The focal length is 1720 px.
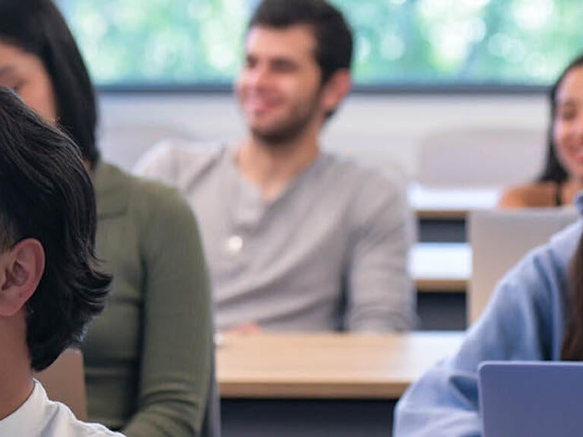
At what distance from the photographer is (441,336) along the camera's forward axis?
3222 mm

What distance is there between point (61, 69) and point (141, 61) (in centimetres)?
452

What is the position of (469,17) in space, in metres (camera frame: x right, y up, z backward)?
(0.68, 0.77, -6.63)

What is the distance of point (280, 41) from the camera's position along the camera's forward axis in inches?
149

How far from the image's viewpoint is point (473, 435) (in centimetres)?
226

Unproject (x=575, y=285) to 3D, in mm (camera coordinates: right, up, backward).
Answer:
(390, -92, -2374)

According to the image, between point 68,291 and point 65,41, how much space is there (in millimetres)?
790

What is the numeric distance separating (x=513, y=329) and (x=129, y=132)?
3598 mm

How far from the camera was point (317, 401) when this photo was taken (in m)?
2.84

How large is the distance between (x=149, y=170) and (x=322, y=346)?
0.87 m

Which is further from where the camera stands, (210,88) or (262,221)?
(210,88)

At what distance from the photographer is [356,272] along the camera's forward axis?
11.6 ft

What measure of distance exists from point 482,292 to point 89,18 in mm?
4000

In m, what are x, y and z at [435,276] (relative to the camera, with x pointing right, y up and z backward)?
(0.33, -0.13, -3.90)

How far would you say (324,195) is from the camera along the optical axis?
3.65 metres

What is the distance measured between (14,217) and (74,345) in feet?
1.03

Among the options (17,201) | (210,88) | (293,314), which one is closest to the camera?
(17,201)

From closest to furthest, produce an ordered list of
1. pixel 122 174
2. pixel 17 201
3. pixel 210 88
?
pixel 17 201, pixel 122 174, pixel 210 88

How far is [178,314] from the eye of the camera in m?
2.19

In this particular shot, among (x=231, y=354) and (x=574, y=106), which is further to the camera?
(x=574, y=106)

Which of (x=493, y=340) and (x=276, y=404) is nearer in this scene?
(x=493, y=340)

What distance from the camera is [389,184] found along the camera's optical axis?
366cm

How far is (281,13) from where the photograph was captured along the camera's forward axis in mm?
3783
